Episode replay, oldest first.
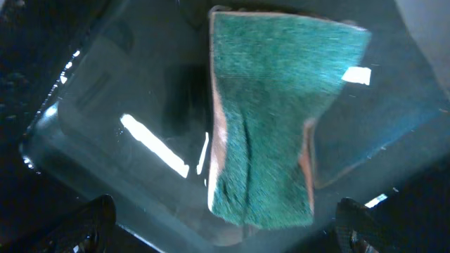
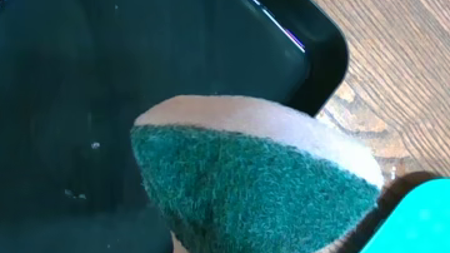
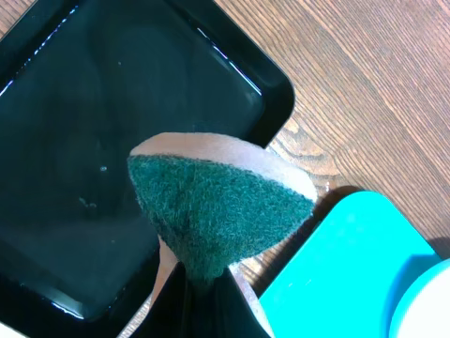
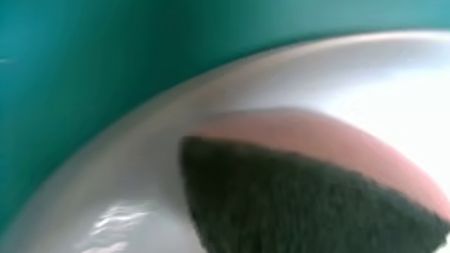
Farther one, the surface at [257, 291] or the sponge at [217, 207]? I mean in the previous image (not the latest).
That would be the surface at [257, 291].
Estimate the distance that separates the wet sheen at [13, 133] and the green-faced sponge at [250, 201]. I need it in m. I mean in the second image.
Straight line: 0.209 meters.
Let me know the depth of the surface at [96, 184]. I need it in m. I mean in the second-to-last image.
Depth: 0.243 meters.
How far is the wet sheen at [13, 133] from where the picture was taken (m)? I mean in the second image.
About 0.240 meters.
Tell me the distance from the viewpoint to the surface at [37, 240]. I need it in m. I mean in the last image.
About 0.122 meters.
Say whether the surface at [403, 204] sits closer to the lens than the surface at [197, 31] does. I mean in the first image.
no
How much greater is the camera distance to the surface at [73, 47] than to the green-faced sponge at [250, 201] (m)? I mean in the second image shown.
That's about 0.170 meters.
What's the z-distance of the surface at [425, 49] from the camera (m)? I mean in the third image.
Maybe 0.346 meters.
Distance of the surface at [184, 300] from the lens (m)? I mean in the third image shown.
Estimated at 0.071 meters.
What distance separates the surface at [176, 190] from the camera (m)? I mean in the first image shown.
It's roughly 0.141 meters from the lens.
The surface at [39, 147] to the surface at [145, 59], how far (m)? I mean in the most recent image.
I'd say 0.034 meters.
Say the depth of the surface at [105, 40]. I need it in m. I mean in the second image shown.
Roughly 0.252 meters from the viewpoint.
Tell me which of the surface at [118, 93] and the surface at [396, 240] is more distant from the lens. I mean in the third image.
the surface at [396, 240]
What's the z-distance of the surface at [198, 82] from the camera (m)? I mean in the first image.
Its depth is about 0.113 meters.
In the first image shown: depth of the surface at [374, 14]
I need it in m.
Roughly 0.096 meters.
